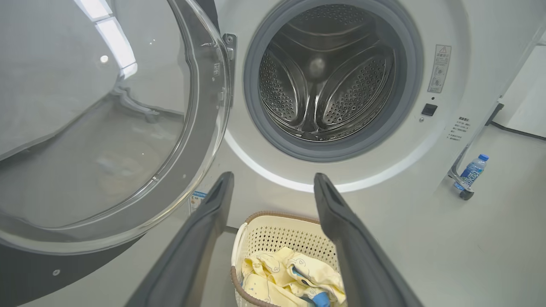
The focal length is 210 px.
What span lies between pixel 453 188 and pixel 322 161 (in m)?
1.043

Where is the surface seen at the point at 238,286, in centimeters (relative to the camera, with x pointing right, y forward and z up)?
(-6.1, 37.4, -24.9)

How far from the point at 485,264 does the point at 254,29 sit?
102.9cm

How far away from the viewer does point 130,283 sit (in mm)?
470

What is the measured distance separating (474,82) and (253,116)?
0.405 metres

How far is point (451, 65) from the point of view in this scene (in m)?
0.352

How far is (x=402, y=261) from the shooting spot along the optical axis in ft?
2.115

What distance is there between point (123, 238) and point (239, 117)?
317mm

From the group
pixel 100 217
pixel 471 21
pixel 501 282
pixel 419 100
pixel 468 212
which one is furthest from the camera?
pixel 468 212

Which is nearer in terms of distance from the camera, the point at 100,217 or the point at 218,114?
the point at 100,217

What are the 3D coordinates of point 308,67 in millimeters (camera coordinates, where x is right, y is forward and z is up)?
(121, 712, 277)

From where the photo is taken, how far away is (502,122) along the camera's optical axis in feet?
8.420

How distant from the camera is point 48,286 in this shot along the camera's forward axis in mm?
210

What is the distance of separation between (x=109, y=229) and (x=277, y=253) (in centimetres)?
45.1

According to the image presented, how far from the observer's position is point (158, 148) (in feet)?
0.998

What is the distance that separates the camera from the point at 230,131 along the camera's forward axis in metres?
0.479

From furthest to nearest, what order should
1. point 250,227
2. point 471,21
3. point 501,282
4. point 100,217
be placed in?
point 501,282 → point 250,227 → point 471,21 → point 100,217

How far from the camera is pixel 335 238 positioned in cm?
8.3

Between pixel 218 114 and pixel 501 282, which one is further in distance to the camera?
pixel 501 282

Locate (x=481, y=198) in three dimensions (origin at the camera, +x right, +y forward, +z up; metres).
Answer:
(1.083, 1.044, -0.256)

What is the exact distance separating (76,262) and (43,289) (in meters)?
0.036

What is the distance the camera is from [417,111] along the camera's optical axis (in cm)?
40.0

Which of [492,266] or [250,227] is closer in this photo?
[250,227]
